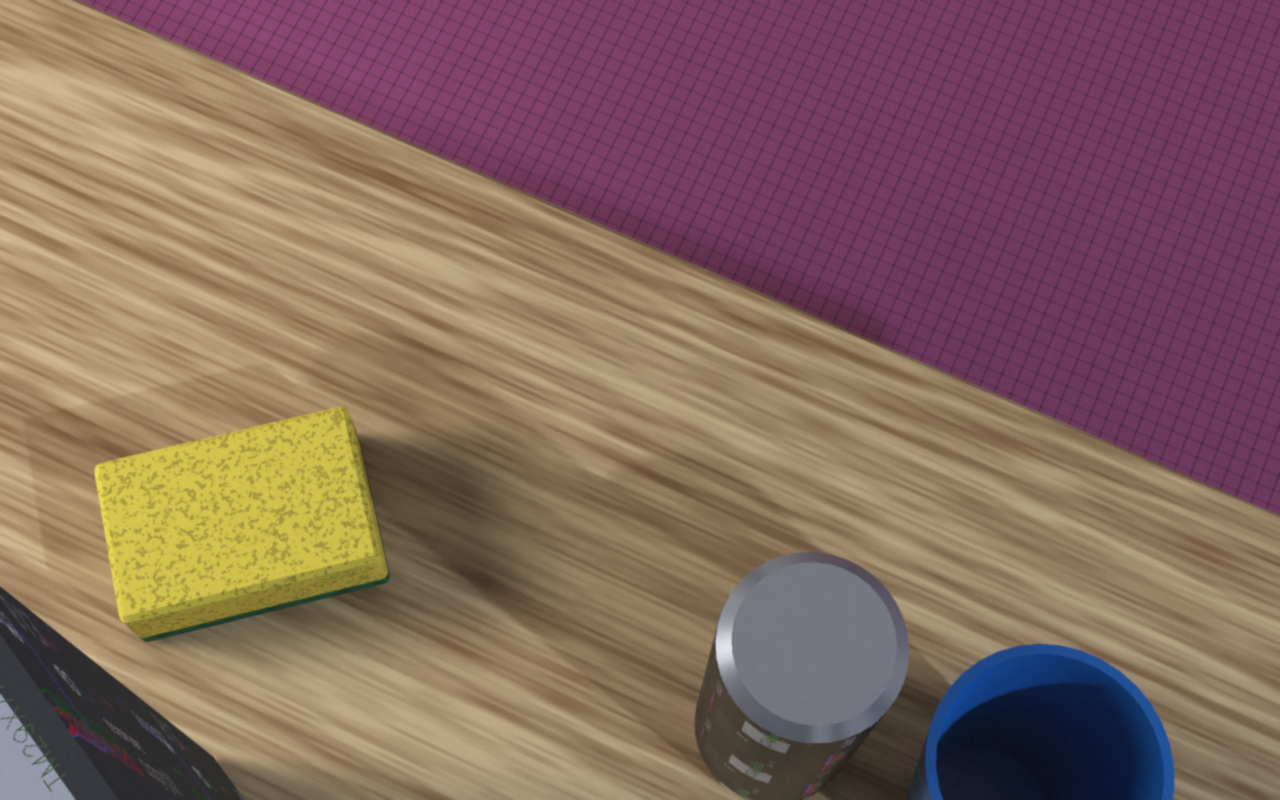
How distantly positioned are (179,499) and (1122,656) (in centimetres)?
32.5

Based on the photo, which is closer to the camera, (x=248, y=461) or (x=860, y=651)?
(x=860, y=651)

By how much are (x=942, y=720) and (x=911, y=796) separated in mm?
72

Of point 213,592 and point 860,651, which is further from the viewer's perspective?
point 213,592

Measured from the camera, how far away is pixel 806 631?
509mm

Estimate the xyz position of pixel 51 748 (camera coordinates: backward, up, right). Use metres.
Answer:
(-0.350, -0.065, -0.110)

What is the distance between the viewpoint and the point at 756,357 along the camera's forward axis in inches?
26.72

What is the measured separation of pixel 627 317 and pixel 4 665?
14.06 inches

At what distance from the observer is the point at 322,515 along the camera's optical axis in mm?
623

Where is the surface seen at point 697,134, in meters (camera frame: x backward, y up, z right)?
(-1.598, 0.227, 0.049)

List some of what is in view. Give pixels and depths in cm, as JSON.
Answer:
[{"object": "can", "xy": [798, 675], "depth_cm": 50.4}]

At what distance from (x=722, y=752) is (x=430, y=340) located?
0.636 feet

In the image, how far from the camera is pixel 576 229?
69.5 cm

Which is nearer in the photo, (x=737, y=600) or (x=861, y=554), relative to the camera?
(x=737, y=600)

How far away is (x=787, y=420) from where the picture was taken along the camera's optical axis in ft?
2.201

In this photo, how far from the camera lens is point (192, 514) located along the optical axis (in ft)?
2.040

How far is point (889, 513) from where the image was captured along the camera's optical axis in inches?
25.98

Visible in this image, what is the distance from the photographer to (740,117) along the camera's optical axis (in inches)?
63.18
